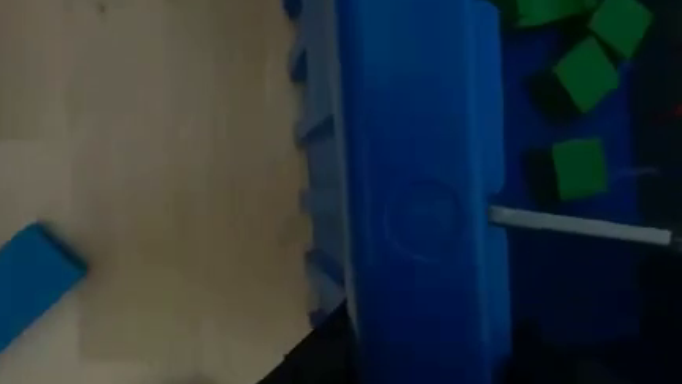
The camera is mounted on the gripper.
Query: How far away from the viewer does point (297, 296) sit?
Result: 25.5 centimetres
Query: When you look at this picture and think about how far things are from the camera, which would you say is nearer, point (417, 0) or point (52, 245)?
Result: point (417, 0)
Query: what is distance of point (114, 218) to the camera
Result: 23.3 centimetres
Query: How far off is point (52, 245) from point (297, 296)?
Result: 10.9 centimetres
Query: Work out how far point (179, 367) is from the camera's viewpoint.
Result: 23.8 centimetres
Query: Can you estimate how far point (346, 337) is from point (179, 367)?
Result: 18.6 centimetres
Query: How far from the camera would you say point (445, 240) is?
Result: 7.1 centimetres
